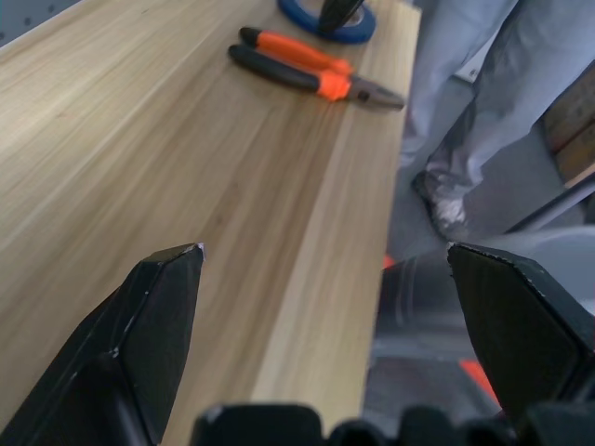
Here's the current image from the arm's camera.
Prompt: Distance between the spot at <237, 218> and the pliers @ <316, 74> please
Report lengths in inches. Number only.
Response: 6

Prompt: Distance between the spot at <252, 391> and the spot at <232, 192> please
Report lengths in inches. Number only.
Response: 5

Prompt: Distance between the spot at <318, 46> and the spot at <18, 85> please
Report lengths in inches. Number only.
Response: 10

